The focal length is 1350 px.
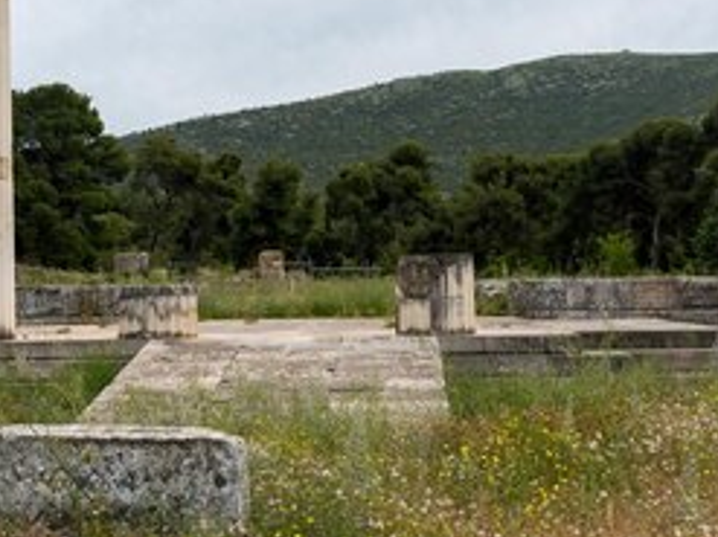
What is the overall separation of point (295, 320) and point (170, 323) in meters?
4.50

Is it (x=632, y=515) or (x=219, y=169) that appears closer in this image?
(x=632, y=515)

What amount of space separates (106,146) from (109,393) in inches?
1546

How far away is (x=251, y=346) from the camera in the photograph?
1343cm

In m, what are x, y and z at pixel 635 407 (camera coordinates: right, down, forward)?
(2.05, 1.03, 10.16)

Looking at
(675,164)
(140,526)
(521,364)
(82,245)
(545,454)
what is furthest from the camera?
(675,164)

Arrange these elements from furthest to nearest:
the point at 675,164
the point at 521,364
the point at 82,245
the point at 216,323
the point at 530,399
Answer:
the point at 675,164
the point at 82,245
the point at 216,323
the point at 521,364
the point at 530,399

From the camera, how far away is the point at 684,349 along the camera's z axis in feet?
44.6

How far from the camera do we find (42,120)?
48.4 m

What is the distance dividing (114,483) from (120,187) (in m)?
53.5

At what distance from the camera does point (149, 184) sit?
57922mm

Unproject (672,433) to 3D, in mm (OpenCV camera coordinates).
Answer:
(2152, 1132, 9379)

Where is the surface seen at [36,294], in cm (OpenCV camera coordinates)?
(-466, 37, 1948)

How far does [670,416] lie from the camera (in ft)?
32.6

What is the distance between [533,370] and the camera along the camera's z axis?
12978 millimetres

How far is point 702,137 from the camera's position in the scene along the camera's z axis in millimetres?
56016

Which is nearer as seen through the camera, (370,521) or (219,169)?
(370,521)

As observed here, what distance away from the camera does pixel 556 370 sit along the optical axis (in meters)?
12.9

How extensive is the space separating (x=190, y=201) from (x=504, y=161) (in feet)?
45.1

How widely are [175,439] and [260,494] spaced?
72 centimetres

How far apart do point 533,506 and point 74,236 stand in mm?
40694

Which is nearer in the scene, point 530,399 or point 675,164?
point 530,399

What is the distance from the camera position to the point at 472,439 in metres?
9.31
